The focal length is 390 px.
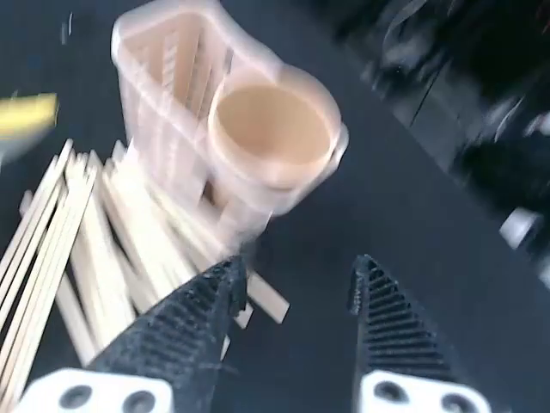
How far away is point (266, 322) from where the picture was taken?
1.152 ft

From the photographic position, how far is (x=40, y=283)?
31.1cm

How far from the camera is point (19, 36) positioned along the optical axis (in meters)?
0.357

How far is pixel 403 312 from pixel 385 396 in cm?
3.2

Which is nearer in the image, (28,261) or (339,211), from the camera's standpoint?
(28,261)

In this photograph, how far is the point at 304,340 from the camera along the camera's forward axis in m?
0.356

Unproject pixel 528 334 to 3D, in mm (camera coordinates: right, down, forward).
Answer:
(278, 143, 419)

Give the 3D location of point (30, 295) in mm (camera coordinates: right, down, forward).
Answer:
(-188, 74, 307)

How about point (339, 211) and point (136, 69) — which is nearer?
point (136, 69)

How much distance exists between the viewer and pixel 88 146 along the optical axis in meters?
0.349

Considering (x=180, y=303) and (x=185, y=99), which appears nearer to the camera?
(x=180, y=303)

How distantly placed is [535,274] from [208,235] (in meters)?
0.371

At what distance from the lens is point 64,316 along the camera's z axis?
0.309 m

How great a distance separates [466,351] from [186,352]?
39.1 cm

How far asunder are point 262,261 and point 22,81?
0.882ft

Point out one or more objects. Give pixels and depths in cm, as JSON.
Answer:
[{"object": "basket", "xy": [168, 77], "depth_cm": 31.5}]

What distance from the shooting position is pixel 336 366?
357mm

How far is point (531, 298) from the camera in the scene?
0.432 meters
